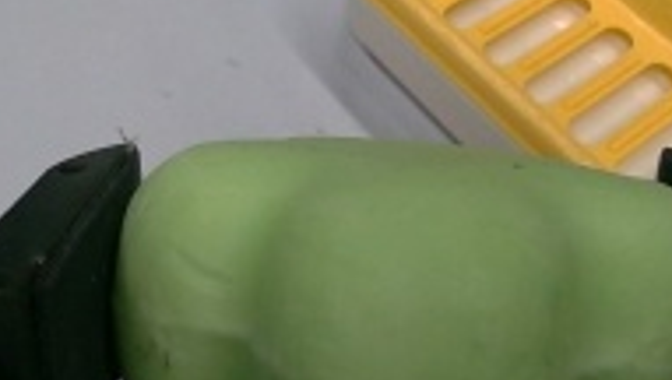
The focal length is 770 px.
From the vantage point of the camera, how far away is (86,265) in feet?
0.250

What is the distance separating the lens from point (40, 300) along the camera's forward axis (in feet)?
0.220

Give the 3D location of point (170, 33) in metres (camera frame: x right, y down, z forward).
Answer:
(-0.052, -0.050, 0.241)

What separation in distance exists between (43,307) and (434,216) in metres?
0.035

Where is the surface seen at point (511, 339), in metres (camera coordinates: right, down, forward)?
(0.015, 0.012, 0.064)

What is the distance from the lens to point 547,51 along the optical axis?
9.10 inches

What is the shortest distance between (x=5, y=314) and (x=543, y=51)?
0.196 meters

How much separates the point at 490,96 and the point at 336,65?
6.2 cm

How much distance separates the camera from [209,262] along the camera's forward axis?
74 mm

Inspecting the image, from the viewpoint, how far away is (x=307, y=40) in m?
0.241

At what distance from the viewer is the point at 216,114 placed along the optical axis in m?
0.226

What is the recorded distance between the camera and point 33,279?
0.068m

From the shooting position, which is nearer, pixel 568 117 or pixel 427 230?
pixel 427 230

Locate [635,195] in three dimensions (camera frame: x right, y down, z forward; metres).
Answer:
(0.032, 0.001, 0.081)

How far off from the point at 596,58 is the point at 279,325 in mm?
190

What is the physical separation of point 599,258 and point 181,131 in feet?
0.542

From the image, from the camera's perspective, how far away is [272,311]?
0.069m

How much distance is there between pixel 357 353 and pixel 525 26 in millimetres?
193

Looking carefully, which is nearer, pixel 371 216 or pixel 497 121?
pixel 371 216

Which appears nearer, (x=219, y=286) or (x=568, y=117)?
(x=219, y=286)

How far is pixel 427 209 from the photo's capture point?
0.225ft

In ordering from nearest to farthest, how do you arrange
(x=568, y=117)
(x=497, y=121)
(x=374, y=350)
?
(x=374, y=350)
(x=497, y=121)
(x=568, y=117)

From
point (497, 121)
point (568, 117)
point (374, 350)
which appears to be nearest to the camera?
point (374, 350)
